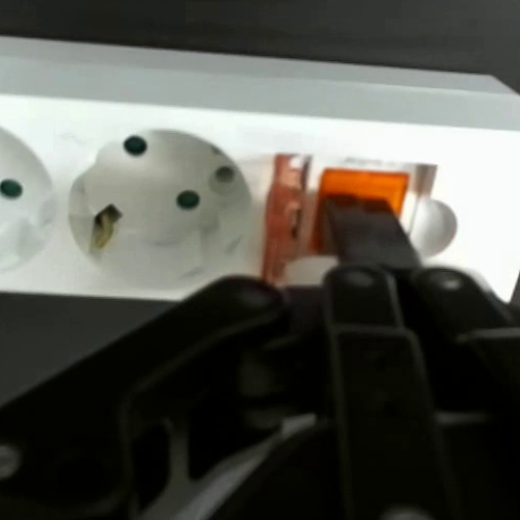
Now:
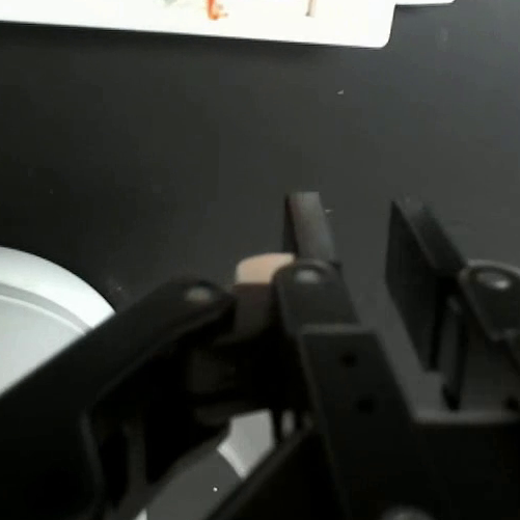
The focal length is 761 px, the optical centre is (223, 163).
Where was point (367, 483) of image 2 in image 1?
on the gripper
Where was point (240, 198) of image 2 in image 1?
hidden
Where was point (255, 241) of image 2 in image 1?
hidden
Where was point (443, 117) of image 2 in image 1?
out of view
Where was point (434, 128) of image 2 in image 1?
out of view
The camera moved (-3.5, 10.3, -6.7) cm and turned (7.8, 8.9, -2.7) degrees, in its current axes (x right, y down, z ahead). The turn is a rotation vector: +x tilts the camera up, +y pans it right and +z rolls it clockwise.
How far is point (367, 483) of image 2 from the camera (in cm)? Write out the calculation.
Same point in image 1: it moves with the camera, so can't triangulate
Estimated depth ≈ 7.4 cm
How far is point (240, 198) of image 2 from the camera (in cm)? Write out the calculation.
Same point in image 1: hidden, so can't triangulate
Estimated depth ≈ 29.8 cm
